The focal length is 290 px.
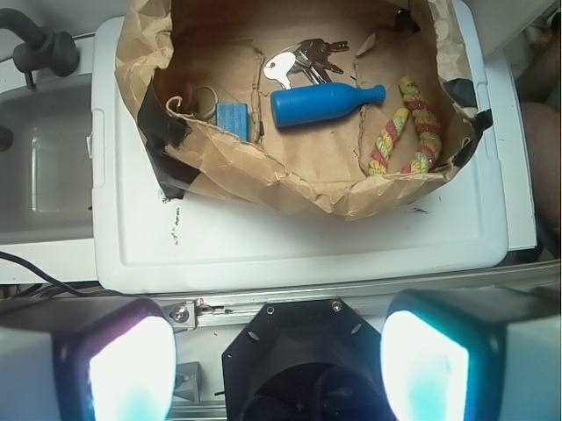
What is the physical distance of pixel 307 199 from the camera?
0.161 meters

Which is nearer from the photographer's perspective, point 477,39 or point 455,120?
point 455,120

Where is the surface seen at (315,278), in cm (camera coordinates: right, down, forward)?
(4.6, 6.0, 27.3)

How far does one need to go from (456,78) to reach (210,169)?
0.163 m

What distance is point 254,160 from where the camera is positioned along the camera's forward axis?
159mm

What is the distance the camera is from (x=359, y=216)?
171 mm

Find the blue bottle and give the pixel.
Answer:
(320, 102)

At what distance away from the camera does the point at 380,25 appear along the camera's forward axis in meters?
0.283

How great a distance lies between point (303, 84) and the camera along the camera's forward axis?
28.8 centimetres

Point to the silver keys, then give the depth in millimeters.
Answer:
(299, 60), 284 millimeters

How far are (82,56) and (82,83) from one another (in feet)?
0.103

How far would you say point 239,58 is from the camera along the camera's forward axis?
0.286m

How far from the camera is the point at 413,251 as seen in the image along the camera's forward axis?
0.270m

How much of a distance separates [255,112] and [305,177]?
0.079 m

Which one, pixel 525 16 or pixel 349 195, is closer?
pixel 349 195

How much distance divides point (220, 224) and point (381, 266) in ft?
0.516

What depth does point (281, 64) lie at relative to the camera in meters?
0.285

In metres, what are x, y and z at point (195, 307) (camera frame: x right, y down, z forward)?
(-0.068, 0.087, 0.271)

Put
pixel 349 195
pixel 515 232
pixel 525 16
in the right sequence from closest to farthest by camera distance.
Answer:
pixel 349 195 < pixel 525 16 < pixel 515 232

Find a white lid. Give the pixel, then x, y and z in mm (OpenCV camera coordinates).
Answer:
(307, 246), at (38, 31, 275)
